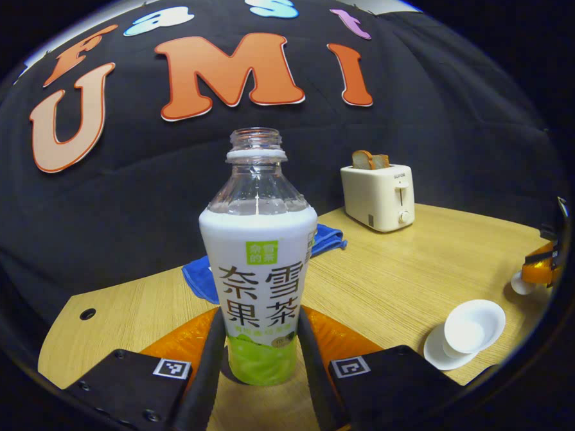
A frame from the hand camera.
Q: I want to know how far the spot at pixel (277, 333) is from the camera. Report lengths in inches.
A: 3.8 inches
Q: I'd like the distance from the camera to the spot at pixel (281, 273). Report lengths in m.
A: 0.083 metres
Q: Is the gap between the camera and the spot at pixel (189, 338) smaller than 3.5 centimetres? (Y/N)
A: N
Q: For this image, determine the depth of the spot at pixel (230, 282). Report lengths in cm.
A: 8.4 centimetres
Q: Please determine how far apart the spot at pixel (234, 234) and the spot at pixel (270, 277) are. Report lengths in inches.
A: 1.0 inches
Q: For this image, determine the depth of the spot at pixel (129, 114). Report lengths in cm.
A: 25.0 centimetres
